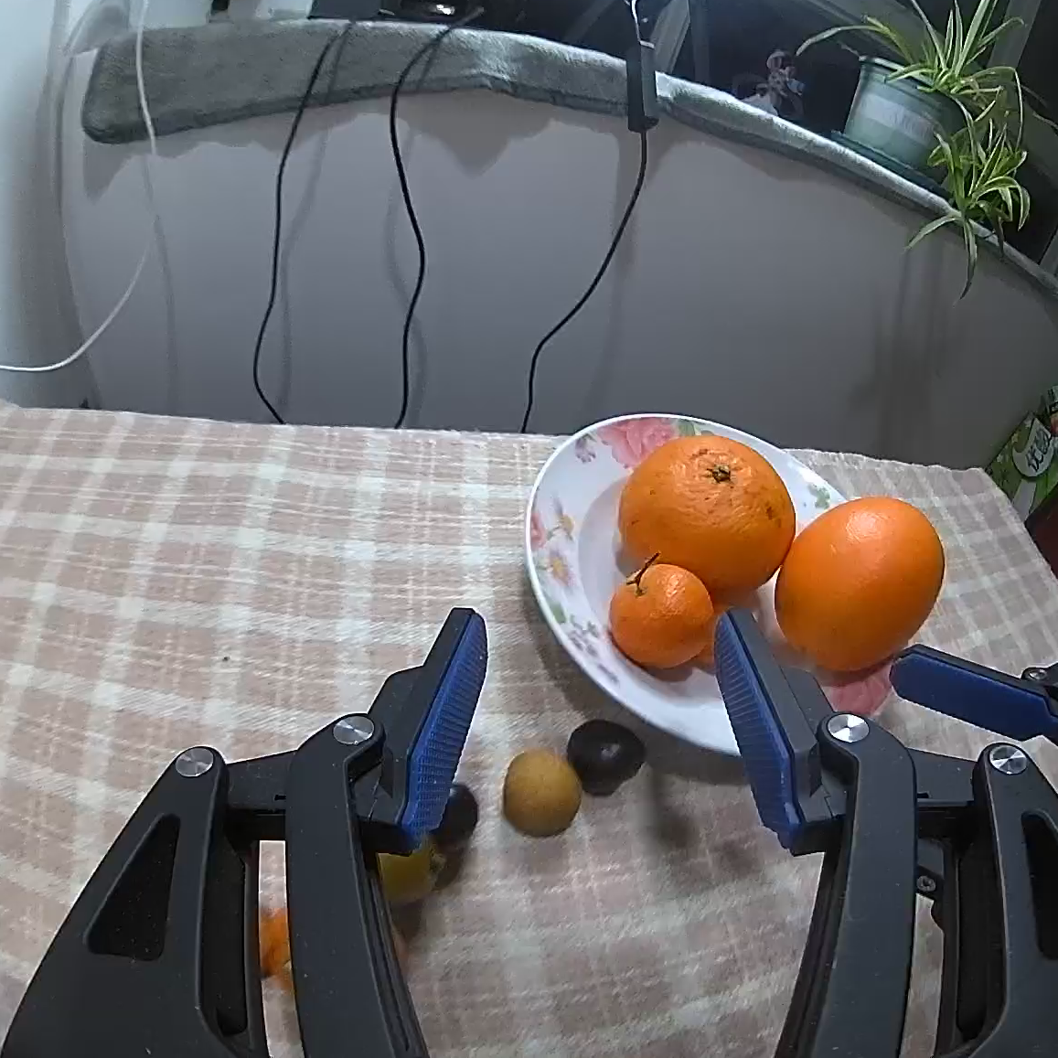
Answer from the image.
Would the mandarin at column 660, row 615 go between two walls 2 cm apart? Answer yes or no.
No
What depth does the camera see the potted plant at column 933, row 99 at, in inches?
15.2 in
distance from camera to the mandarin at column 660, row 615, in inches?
7.5 in
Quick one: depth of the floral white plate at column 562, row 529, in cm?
22.2 cm
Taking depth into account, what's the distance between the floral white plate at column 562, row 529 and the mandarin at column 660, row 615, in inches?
2.2 in
